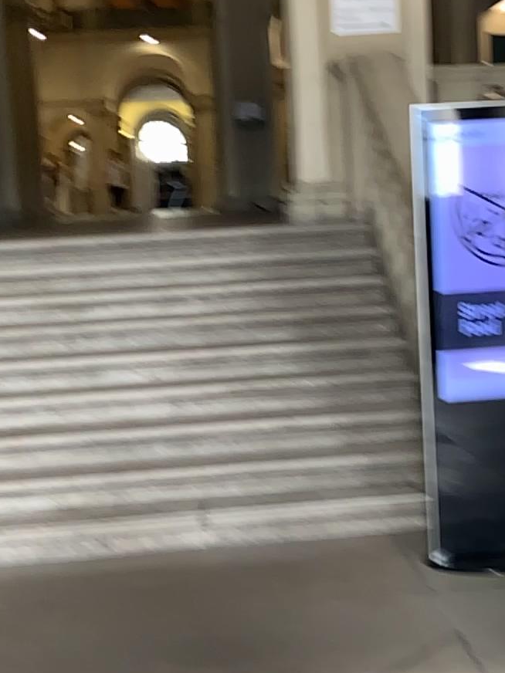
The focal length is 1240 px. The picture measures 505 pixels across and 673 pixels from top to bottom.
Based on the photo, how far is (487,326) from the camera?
491 centimetres

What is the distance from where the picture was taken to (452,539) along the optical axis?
4.87 metres

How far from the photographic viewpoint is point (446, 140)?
4865 mm

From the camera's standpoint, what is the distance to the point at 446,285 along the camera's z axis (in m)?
4.91

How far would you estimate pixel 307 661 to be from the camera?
4.01m
